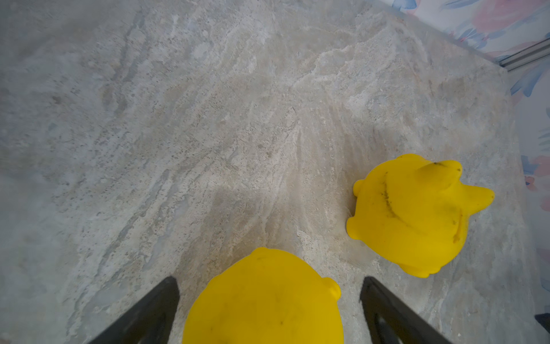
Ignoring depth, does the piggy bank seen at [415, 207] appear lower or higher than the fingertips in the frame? higher
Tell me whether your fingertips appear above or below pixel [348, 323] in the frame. above
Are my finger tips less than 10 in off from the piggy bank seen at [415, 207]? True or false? true
